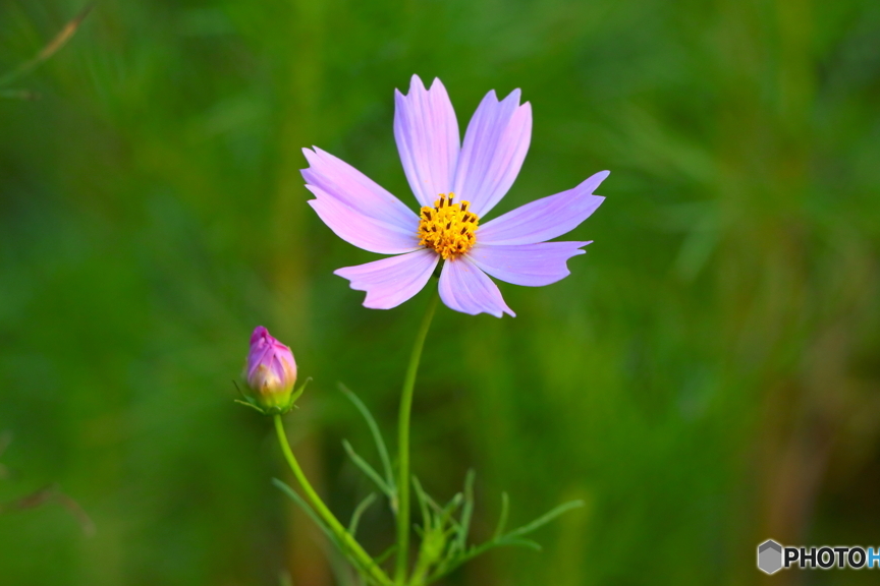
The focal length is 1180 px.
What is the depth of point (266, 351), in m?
0.24
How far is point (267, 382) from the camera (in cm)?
23.7
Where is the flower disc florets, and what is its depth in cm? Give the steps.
Position in the image: (448, 227)
Edge pixels: (437, 198), (461, 254)
Span in pixels = sqrt((461 - 437)^2 + (254 - 198)^2) = 61 px
Real span: about 1.4 cm
Distance from the camera = focal length * real span / span in pixels = 1180 * 1.4 / 61 = 27.1 cm
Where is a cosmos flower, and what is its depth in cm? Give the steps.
Position in the image: (450, 207)
Edge pixels: (311, 200), (594, 211)
Span in pixels = sqrt((594 - 311)^2 + (211 - 200)^2) = 283 px
Real span: about 6.5 cm
Distance from the camera = focal length * real span / span in pixels = 1180 * 6.5 / 283 = 27.1 cm
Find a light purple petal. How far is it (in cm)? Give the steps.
Position in the image: (427, 138)
Edge pixels: (417, 75), (431, 204)
Span in pixels = sqrt((431 - 417)^2 + (204 - 75)^2) = 130 px
Real span: about 3.0 cm
Distance from the camera = focal length * real span / span in pixels = 1180 * 3.0 / 130 = 27.2 cm
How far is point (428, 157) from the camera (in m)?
0.28
